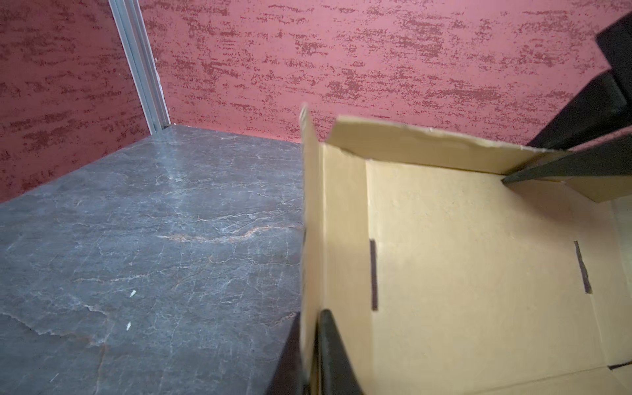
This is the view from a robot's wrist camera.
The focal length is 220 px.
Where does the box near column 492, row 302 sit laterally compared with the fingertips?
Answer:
11.4 cm right, approximately.
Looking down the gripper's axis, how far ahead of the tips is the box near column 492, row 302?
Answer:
Around 3.4 cm to go.
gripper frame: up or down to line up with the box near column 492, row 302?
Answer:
Shift down.
